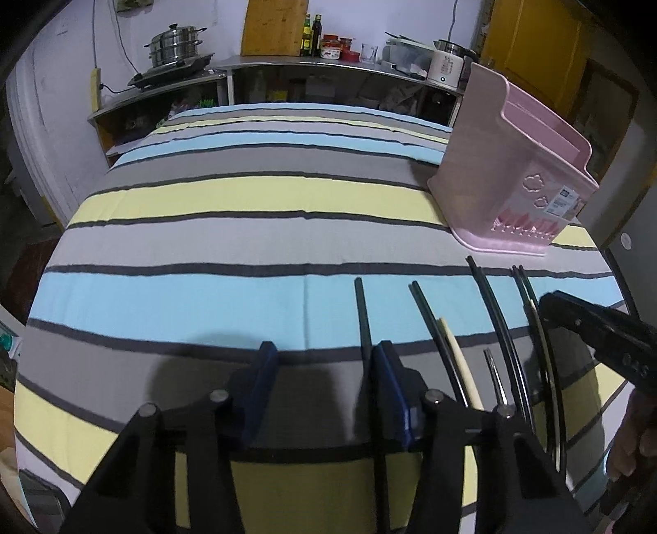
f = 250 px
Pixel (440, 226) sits 19.1 centimetres from the camera.
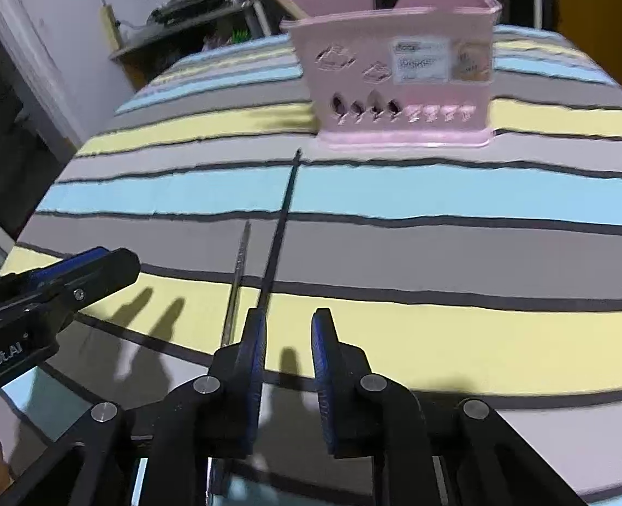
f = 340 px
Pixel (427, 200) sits 20.0 centimetres from the camera.
